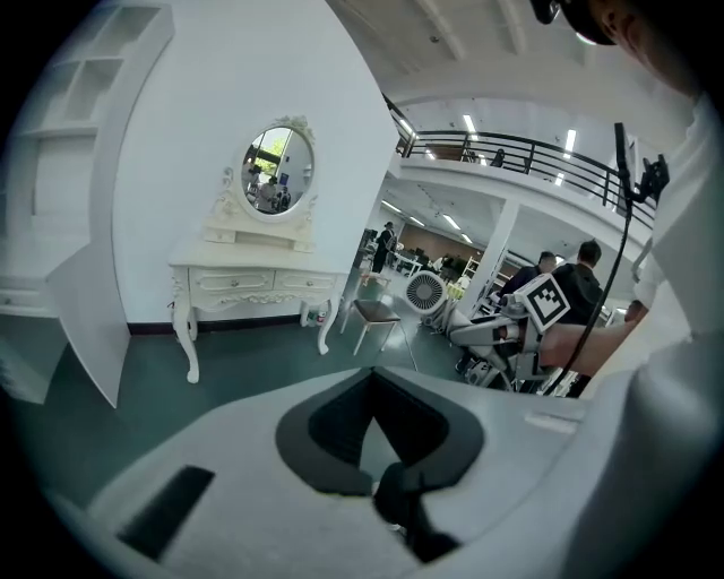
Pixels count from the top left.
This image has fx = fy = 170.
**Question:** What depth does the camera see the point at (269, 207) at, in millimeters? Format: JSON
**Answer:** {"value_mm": 994}

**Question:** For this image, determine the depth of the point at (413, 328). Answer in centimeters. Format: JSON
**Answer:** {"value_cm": 253.8}

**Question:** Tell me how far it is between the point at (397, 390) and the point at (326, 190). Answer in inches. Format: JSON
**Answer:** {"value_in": 54.5}

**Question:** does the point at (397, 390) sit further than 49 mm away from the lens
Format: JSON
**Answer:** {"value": true}

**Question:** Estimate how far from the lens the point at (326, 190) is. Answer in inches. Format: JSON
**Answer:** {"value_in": 46.1}

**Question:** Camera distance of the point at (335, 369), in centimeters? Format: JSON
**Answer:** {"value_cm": 128.3}

